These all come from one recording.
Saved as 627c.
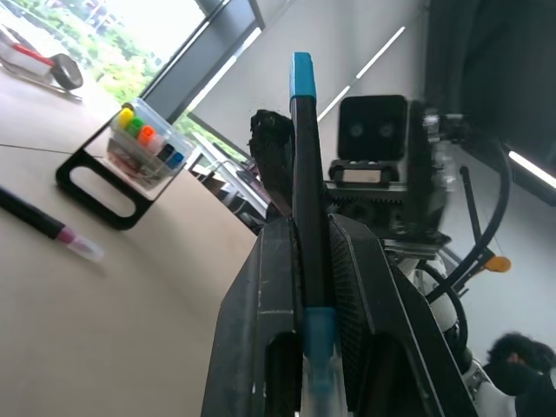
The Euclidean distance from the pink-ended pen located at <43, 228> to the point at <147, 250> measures 10.1 cm.
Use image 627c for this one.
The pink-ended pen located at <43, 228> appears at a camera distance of 22.2 cm.
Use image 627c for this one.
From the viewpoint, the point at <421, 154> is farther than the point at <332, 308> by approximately 10.7 cm.
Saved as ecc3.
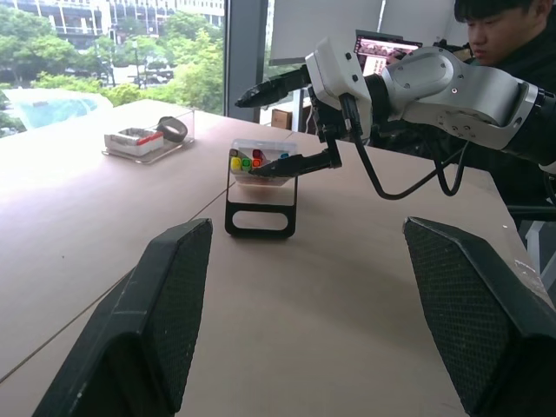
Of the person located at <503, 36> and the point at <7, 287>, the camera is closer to the point at <7, 287>.
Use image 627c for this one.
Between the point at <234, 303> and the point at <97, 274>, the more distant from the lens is the point at <97, 274>.
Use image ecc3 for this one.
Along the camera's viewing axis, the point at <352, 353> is 25.9 cm out.
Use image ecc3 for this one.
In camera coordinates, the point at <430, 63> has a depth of 28.9 cm.
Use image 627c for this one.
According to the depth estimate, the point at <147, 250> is 31.4 cm from the camera.
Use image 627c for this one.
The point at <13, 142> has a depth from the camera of 28.3 cm.
